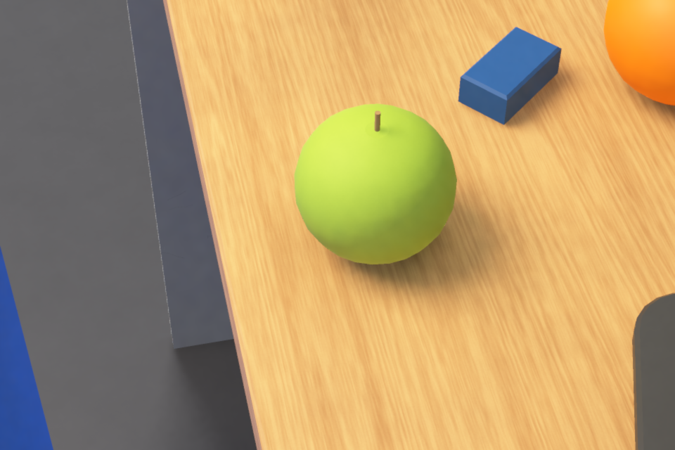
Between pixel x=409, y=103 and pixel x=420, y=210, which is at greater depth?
Pixel x=409, y=103.
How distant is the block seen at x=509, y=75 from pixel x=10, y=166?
1280 mm.
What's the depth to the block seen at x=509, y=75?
708 mm.
